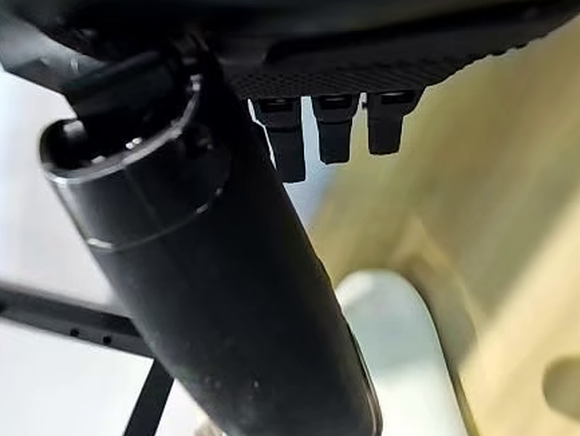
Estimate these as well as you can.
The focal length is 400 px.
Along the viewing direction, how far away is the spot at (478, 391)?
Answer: 197 mm
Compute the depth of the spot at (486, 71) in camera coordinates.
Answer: 239 mm
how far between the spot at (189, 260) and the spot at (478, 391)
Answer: 188 mm
